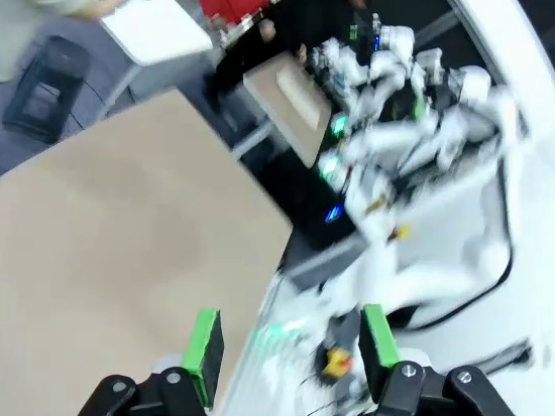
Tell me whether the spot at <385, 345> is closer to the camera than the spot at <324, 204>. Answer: yes
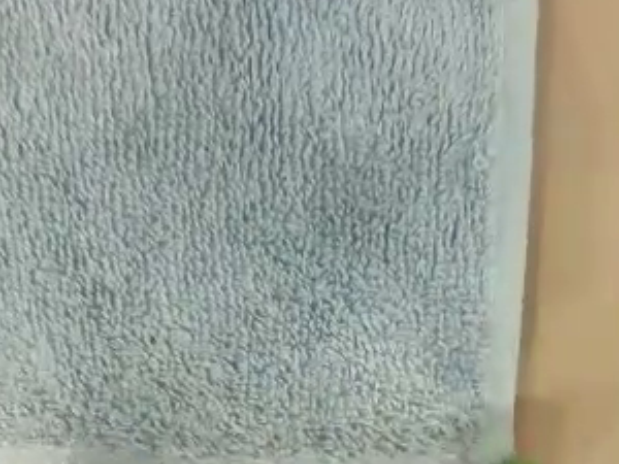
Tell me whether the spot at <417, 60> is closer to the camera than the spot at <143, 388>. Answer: yes
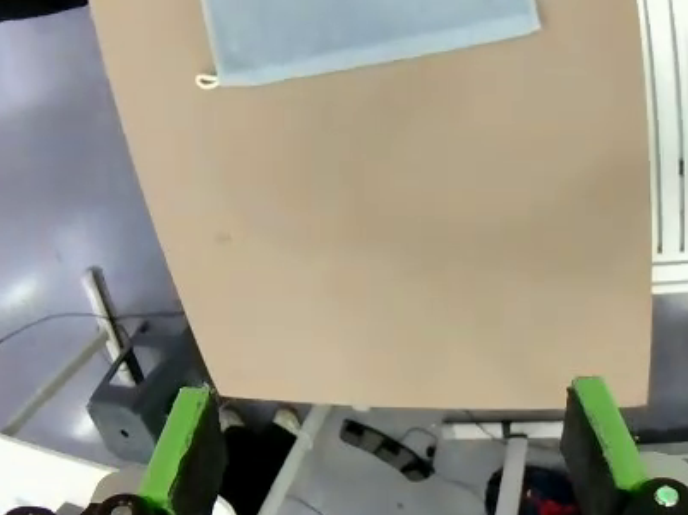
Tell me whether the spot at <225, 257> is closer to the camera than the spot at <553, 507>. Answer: yes
